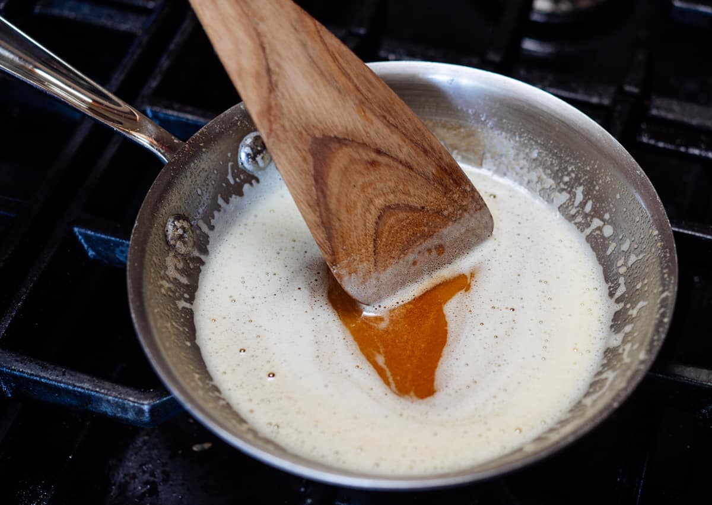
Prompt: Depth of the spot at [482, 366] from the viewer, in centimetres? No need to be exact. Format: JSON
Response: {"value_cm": 44}

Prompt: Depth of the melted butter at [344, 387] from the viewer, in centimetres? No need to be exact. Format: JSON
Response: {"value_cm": 44}

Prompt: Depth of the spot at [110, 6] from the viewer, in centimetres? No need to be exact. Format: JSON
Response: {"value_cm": 58}

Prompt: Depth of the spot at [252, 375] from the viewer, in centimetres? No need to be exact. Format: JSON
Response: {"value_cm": 44}

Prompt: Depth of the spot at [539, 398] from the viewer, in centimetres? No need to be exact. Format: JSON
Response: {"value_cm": 43}

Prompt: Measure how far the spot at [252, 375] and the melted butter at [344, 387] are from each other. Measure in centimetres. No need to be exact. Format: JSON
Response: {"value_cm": 4}

